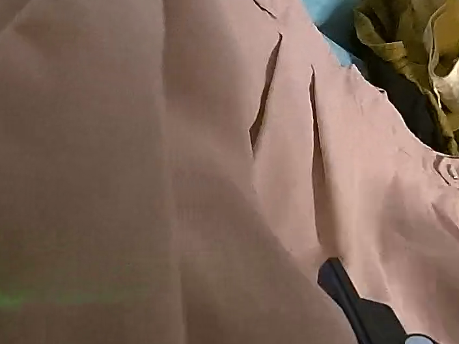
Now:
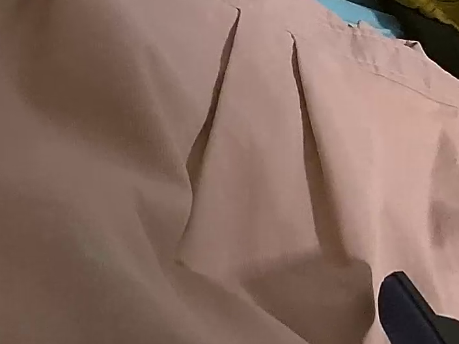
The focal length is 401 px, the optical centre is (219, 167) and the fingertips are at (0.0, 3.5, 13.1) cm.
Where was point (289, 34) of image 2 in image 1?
[309, 64]
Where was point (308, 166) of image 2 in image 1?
[315, 176]
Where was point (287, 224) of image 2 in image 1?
[300, 214]
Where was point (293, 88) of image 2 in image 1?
[310, 109]
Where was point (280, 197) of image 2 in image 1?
[297, 193]
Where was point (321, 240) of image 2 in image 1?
[319, 234]
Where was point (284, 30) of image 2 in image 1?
[306, 59]
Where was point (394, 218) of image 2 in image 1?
[361, 231]
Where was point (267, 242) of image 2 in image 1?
[289, 223]
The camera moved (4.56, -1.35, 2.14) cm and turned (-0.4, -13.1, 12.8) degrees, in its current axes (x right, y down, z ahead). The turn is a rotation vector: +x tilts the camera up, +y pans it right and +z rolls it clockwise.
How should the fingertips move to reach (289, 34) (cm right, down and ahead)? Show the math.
Same point in image 1: (309, 64)
Lens distortion: small
Corrected for the turn = (309, 64) rotated by (0.4, 13.1, -12.8) degrees = (383, 24)
Shift in x = 383 - 289 = 94 px
Pixels from centre = 383 - 219 = 164 px
Depth = (focal length * move right - pixels from centre * move ahead) / shift = (401 * 4.56 - 164 * 2.14) / 94 = (1828.56 - 350.96) / 94 = 1477.6 / 94 = 15.7 cm
Right of the camera ~ 2.9 cm
Down from the camera ~ -5.5 cm
Offset = (right, down, depth) - fingertips = (2.9, -5.5, 15.7) - (0.0, 3.5, 13.1) = (2.9, -9.0, 2.6) cm
Between the fingers? no
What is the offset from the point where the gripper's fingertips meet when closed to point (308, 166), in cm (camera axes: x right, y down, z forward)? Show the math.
Same point in image 1: (315, 176)
Lens distortion: small
Corrected for the turn = (315, 176) rotated by (0.4, 13.1, -12.8) degrees = (418, 140)
Shift in x = 418 - 308 = 110 px
Pixels from centre = 418 - 219 = 199 px
Depth = (focal length * move right - pixels from centre * move ahead) / shift = (401 * 4.56 - 199 * 2.14) / 110 = (1828.56 - 425.86) / 110 = 1402.7 / 110 = 12.8 cm
Right of the camera = (x - centre x) * depth / focal length = (308 - 219) * 12.8 / 401 = 2.8 cm
Down from the camera = (y - centre y) * depth / focal length = (166 - 167) * 12.8 / 401 = 0.0 cm
Offset = (right, down, depth) - fingertips = (2.8, 0.0, 12.8) - (0.0, 3.5, 13.1) = (2.8, -3.5, -0.3) cm
Between the fingers? no
